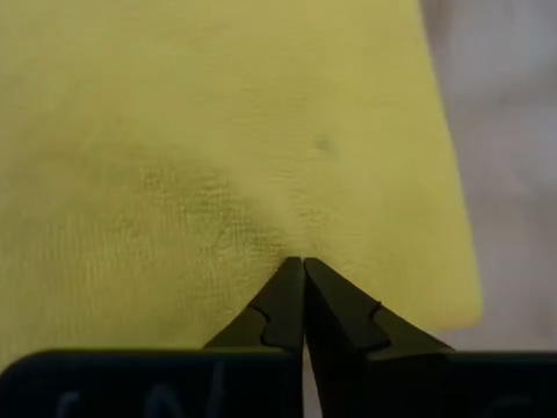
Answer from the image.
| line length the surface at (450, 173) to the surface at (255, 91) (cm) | 8.3 |
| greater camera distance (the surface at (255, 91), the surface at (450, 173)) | surface at (450, 173) |
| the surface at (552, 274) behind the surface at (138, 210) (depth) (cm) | 7.5 |
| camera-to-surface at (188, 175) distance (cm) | 10.0 |
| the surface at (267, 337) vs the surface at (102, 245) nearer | surface at (267, 337) |
